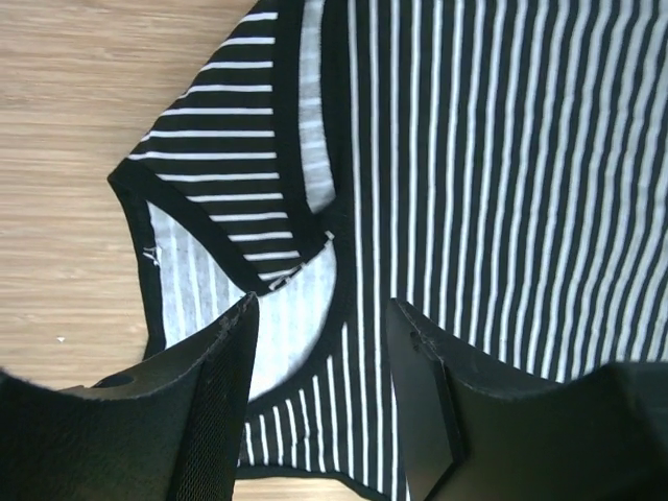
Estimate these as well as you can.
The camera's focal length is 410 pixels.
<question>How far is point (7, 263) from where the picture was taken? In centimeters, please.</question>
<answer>21.3 centimeters.</answer>
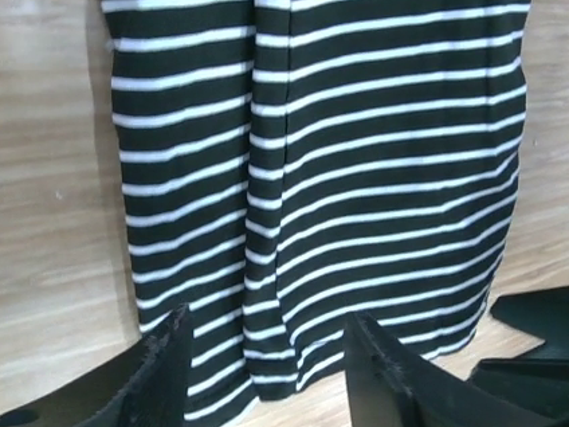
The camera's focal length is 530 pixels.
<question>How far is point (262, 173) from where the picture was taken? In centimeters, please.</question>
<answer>16.7 centimeters.</answer>
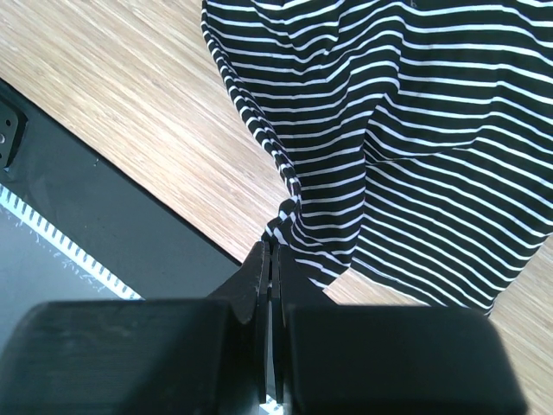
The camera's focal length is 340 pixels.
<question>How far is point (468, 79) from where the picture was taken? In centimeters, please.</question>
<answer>20.9 centimeters.</answer>
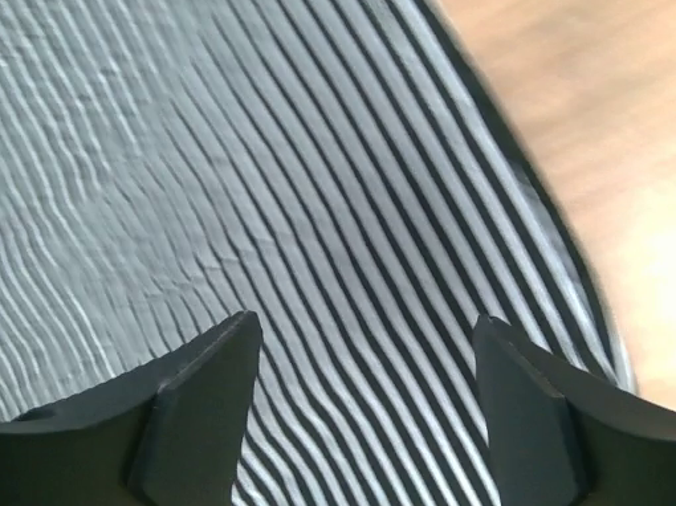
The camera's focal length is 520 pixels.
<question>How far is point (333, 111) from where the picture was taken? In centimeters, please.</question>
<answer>23.1 centimeters.</answer>
